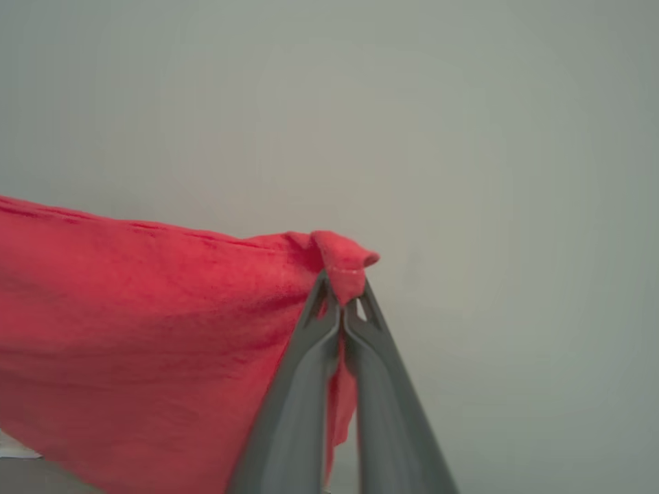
Prompt: Farther one, point (650, 180) or point (368, 51)?
Response: point (368, 51)

Prompt: From where this photo was taken, how far away is point (646, 88) in centimeters?
Response: 19.4 centimetres

Prompt: Could you check which is nearer to the camera, point (566, 72) or point (449, 93)?
Response: point (566, 72)

Prompt: For this photo, is point (645, 40) or point (470, 89) closer to the camera?
Response: point (645, 40)

